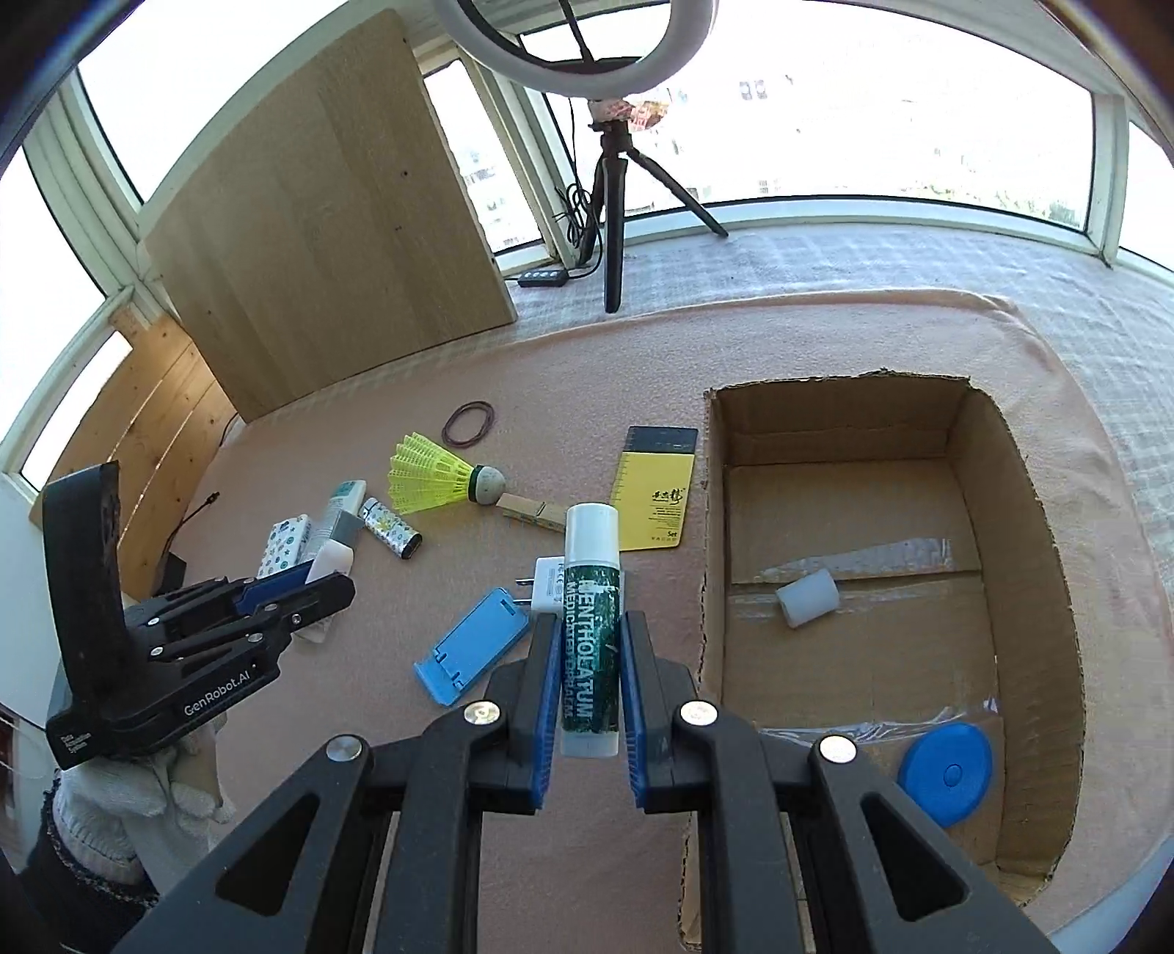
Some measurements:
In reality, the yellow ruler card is 49 millimeters wide.
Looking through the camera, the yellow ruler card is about 285 millimeters away.
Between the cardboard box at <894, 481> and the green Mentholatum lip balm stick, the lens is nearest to the green Mentholatum lip balm stick.
